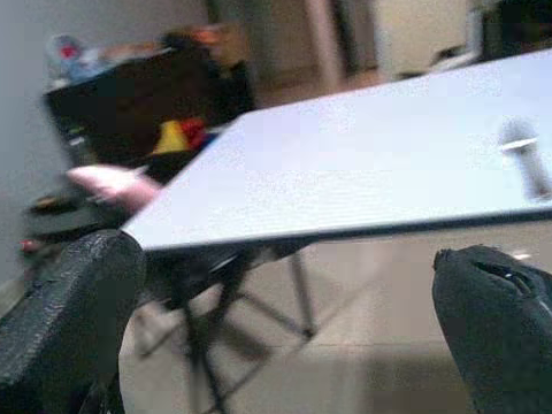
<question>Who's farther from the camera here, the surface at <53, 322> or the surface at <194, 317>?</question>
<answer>the surface at <194, 317></answer>
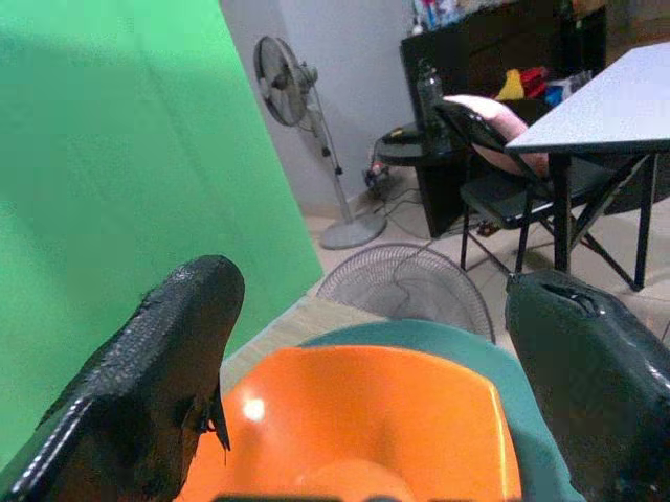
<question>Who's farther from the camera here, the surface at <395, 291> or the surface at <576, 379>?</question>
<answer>the surface at <395, 291></answer>
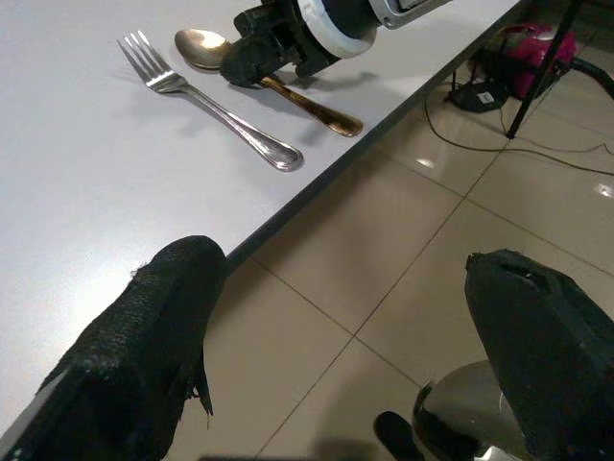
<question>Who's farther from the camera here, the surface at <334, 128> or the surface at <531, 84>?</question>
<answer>the surface at <531, 84></answer>
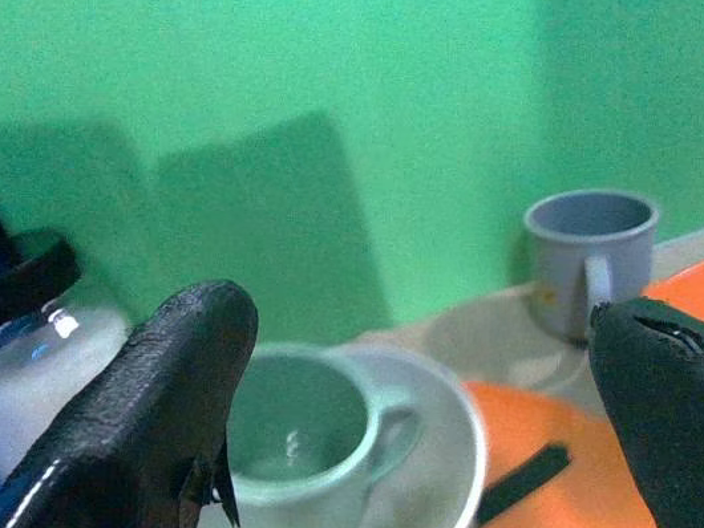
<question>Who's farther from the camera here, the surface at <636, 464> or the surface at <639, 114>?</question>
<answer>the surface at <639, 114></answer>
